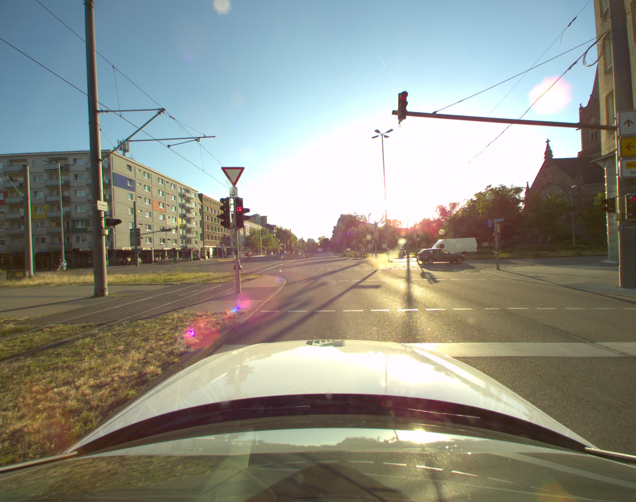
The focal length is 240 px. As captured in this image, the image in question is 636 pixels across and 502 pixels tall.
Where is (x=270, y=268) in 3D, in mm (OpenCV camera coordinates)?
(-4763, 1718, 21812)

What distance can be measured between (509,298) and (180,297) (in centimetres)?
1086

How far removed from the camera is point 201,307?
663cm

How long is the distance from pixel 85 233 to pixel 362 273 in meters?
53.5

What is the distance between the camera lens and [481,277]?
42.2ft

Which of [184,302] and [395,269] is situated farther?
[395,269]

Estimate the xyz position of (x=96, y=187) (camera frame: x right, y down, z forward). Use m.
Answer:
(-8.51, -2.31, 8.94)

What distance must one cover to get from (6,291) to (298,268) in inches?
618

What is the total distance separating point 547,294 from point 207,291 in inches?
467

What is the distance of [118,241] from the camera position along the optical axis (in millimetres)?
44210

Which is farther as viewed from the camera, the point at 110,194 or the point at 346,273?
the point at 110,194

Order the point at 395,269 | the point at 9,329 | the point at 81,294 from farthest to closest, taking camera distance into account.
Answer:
the point at 395,269, the point at 81,294, the point at 9,329

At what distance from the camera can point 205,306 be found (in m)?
6.71

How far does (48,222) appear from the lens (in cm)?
4324

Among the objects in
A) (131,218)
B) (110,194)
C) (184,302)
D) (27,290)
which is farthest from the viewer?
(131,218)

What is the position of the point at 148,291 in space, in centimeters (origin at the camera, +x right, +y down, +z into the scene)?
(-736, 176, 1004)

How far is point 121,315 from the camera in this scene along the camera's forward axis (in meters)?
6.20

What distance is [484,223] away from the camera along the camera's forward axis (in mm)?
58208

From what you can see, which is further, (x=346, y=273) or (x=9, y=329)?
(x=346, y=273)

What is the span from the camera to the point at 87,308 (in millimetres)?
7113

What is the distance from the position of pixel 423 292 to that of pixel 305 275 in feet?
25.3

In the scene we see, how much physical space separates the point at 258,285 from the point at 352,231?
60.3 metres

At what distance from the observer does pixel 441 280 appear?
37.2 ft
